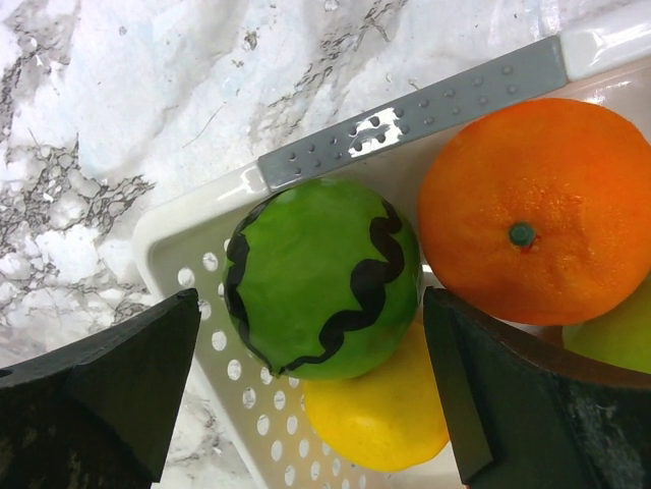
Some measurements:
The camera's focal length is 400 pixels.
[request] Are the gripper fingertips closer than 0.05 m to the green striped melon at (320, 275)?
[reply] yes
